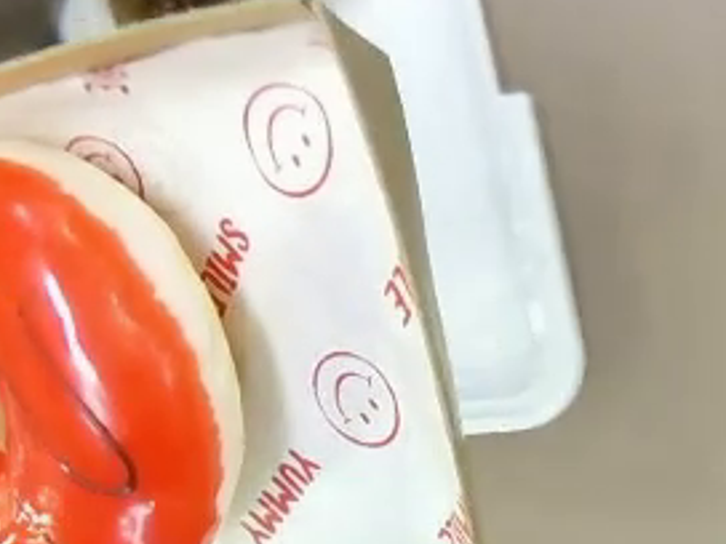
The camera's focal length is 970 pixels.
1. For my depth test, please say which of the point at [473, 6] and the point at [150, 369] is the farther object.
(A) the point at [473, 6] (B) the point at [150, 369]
A
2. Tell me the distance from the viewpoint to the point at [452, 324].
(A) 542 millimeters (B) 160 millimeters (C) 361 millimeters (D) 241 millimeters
A
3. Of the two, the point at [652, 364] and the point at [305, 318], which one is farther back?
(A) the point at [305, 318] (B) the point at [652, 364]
B
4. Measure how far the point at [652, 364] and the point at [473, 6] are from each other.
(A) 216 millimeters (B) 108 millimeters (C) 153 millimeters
A
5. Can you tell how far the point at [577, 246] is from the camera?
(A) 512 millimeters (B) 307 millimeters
A
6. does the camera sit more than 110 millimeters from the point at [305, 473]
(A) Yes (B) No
A
